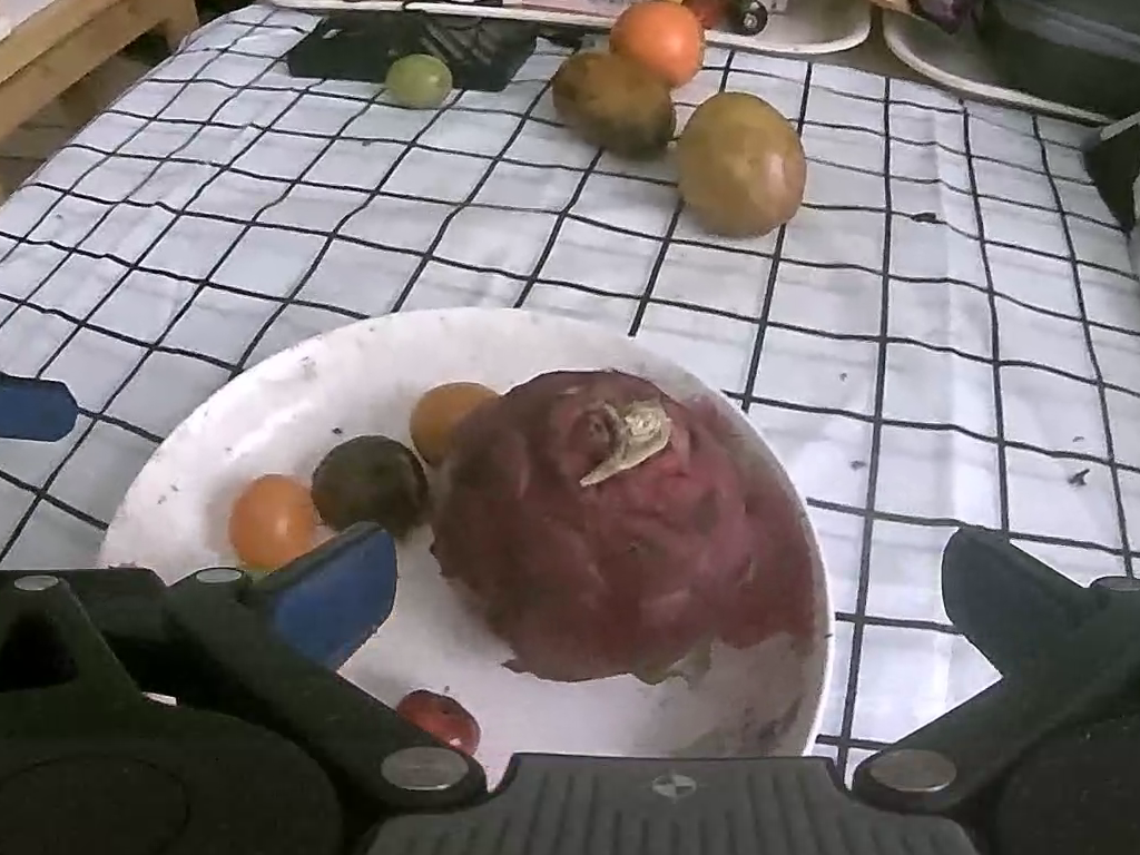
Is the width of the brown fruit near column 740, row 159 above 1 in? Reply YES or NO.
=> YES.
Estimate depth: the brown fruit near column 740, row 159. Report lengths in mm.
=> 327 mm.
